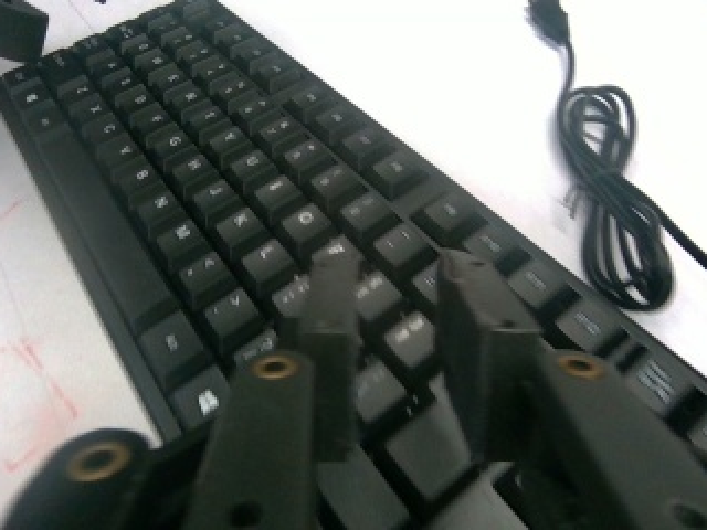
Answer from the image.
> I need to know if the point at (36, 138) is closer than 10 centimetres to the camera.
no
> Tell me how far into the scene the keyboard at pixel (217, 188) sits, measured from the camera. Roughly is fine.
~18 centimetres
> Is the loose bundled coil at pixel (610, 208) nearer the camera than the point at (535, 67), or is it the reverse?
the loose bundled coil at pixel (610, 208)
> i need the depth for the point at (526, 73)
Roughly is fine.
~25 centimetres
